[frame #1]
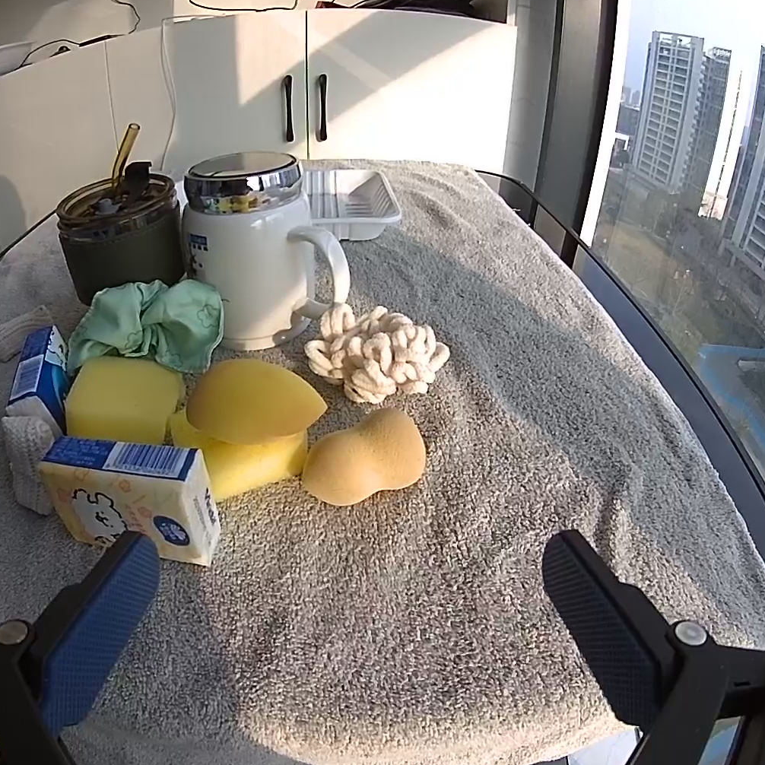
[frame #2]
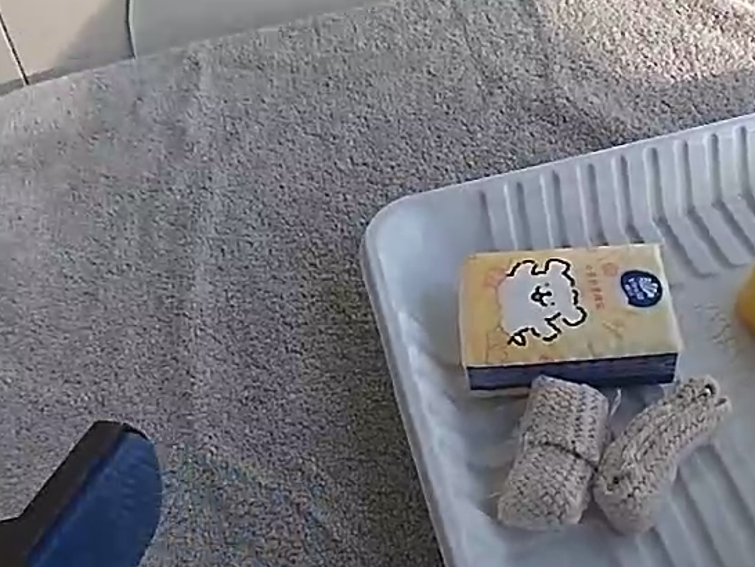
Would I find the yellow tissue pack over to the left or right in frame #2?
right
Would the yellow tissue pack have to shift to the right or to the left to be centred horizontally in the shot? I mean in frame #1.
right
